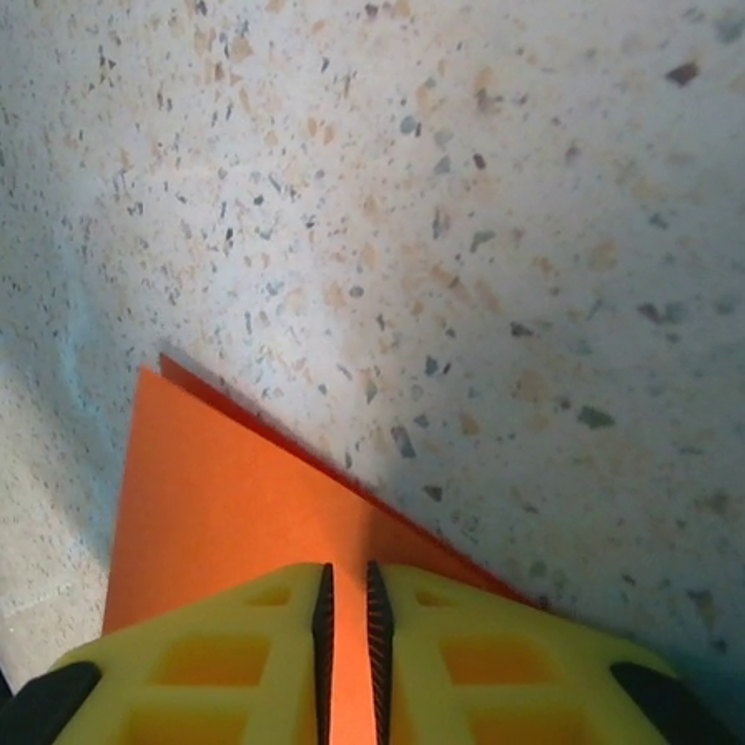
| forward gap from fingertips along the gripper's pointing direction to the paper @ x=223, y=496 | 0.034 m |
